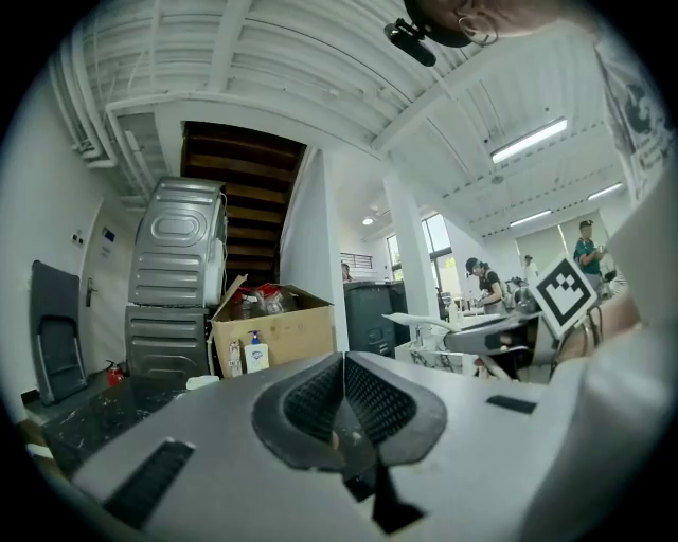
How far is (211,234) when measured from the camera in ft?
2.696

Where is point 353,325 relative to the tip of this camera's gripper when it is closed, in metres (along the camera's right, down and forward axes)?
(0.100, 0.406, 1.180)

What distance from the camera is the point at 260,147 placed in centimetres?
128.7

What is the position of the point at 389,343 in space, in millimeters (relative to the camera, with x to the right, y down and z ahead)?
(456, 680, 1379)

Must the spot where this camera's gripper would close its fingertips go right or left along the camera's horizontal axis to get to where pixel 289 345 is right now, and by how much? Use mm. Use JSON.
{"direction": "left", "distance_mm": 237}

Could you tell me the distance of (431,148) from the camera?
1626 mm

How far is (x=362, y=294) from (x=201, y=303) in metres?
1.171

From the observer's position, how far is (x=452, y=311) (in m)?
1.424

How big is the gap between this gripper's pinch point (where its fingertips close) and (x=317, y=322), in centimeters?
67.7

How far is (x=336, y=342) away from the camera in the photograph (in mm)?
1027

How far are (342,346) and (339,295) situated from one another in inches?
14.13

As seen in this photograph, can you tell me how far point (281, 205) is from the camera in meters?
1.874

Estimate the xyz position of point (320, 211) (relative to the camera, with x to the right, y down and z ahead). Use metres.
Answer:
(-0.174, -0.525, 1.346)

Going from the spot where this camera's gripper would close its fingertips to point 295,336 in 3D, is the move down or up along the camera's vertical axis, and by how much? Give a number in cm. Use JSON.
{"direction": "down", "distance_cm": 24.5}

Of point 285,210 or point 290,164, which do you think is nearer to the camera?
point 290,164

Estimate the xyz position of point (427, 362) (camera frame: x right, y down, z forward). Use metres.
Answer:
(0.515, 0.545, 0.801)

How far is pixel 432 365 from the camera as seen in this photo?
771 millimetres

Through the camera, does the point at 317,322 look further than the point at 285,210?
No

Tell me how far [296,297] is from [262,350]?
24.41 inches

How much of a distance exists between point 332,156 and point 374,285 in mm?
1394

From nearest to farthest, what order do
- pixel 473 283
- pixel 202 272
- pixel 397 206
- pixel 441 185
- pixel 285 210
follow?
pixel 202 272 < pixel 397 206 < pixel 285 210 < pixel 441 185 < pixel 473 283

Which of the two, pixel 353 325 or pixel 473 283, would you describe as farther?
pixel 473 283

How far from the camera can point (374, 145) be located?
1.537 meters

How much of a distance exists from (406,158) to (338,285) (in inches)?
78.20

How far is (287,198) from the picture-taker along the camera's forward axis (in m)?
1.818

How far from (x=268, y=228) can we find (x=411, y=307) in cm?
204.8

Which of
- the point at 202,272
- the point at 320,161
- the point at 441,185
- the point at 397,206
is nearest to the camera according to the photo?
the point at 202,272
